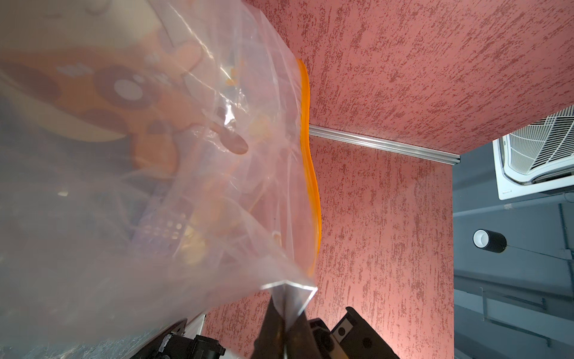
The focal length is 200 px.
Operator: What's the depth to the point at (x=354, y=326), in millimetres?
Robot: 166
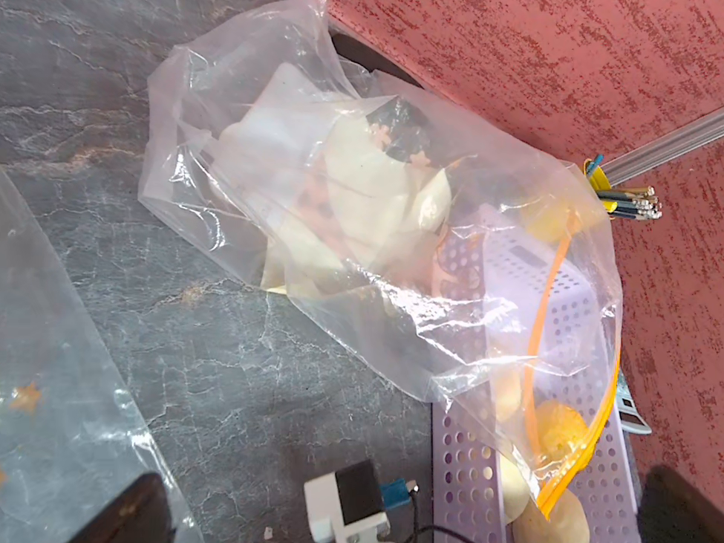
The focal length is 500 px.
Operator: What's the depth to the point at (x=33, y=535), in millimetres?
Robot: 288
